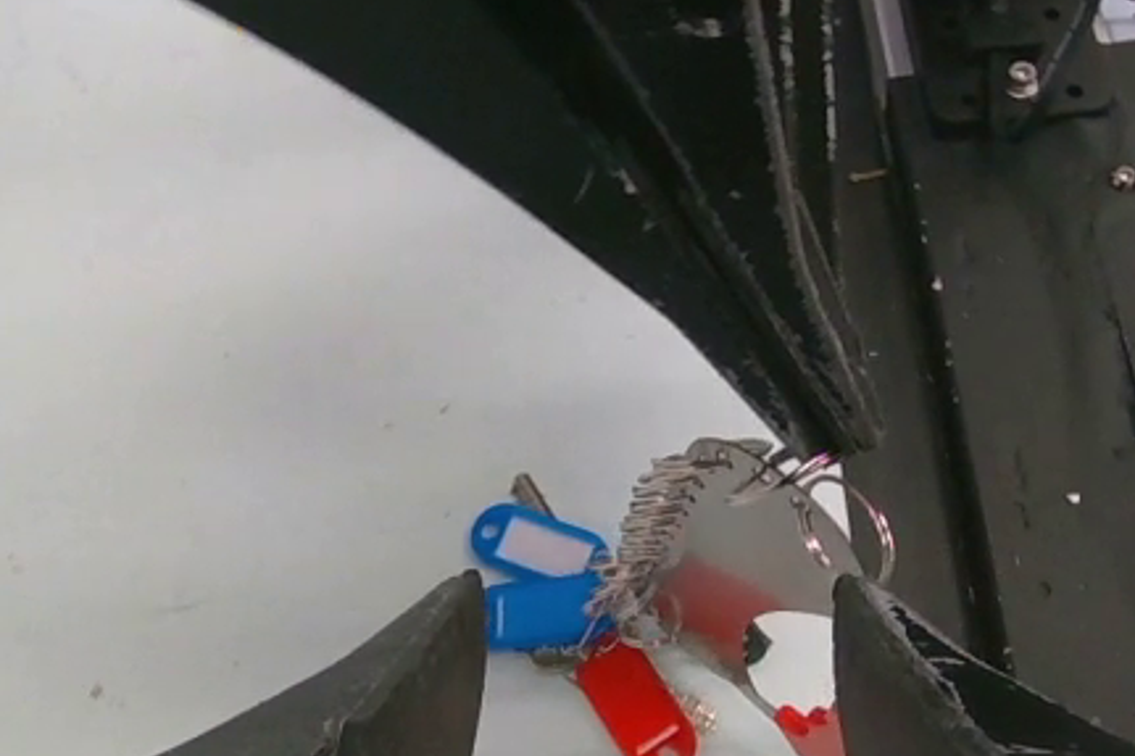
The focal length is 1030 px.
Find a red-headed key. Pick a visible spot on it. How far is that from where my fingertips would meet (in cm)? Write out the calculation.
Where the fingertips would meet: pixel (654, 594), depth ≈ 14.9 cm
Red-headed key: pixel (654, 738), depth ≈ 30.4 cm
Ahead = object depth − fingertip depth = 30.4 − 14.9 = 15.5 cm
Right of the fingertips ≈ -0.2 cm
Down from the fingertips ≈ 6.1 cm
Straight-line distance = √(ahead² + right² + down²) = √(15.5² + (-0.2)² + 6.1²) = 16.7 cm
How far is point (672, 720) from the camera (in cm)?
30.6
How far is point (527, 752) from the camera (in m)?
0.314
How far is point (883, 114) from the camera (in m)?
0.417
